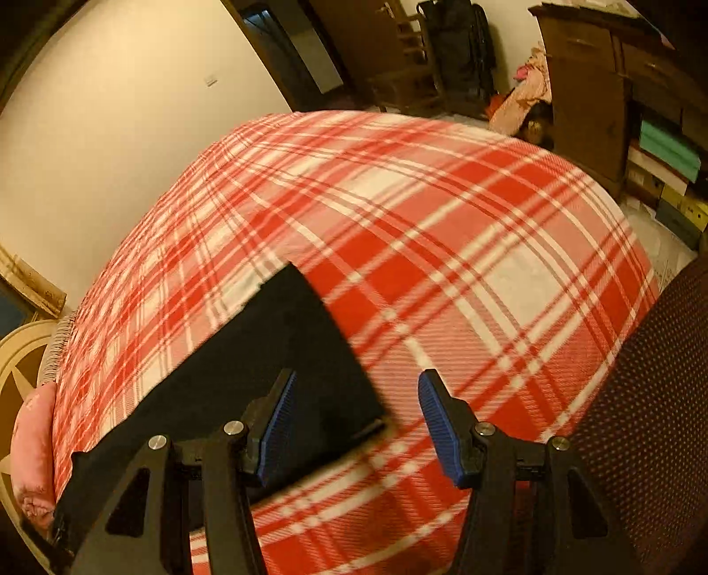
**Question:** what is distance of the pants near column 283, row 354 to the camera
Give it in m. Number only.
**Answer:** 0.185

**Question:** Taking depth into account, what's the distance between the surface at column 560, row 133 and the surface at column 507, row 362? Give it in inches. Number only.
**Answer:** 48.1

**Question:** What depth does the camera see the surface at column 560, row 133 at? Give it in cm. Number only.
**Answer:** 71.9

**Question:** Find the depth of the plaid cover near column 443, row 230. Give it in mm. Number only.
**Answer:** 190

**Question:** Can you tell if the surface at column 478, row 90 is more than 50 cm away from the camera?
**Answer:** yep

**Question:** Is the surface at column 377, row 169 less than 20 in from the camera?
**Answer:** yep

